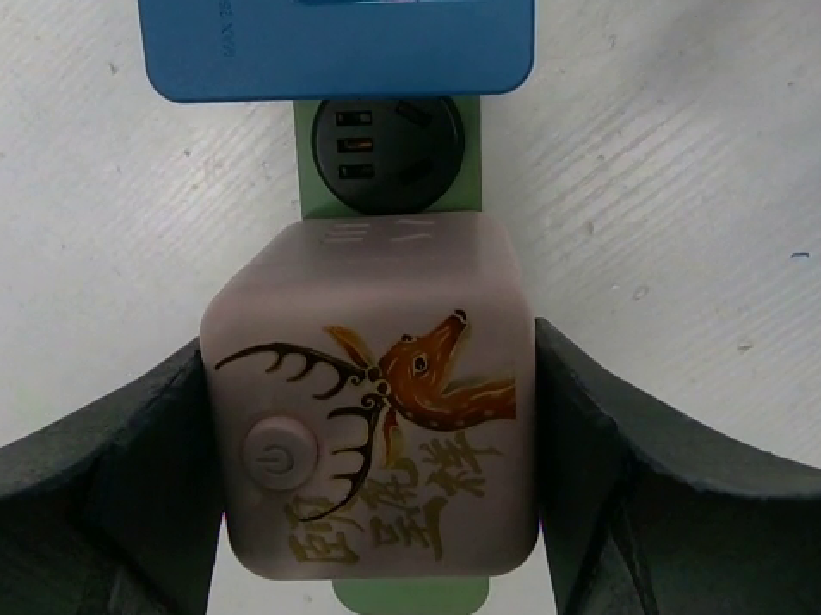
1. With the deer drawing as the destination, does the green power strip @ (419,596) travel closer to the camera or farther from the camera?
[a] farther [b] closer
[b]
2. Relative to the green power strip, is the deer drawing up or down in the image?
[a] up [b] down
[a]
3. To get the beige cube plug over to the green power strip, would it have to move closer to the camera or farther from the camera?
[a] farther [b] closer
[a]
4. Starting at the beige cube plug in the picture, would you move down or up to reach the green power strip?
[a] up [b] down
[b]
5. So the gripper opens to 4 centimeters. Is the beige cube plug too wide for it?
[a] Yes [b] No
[a]
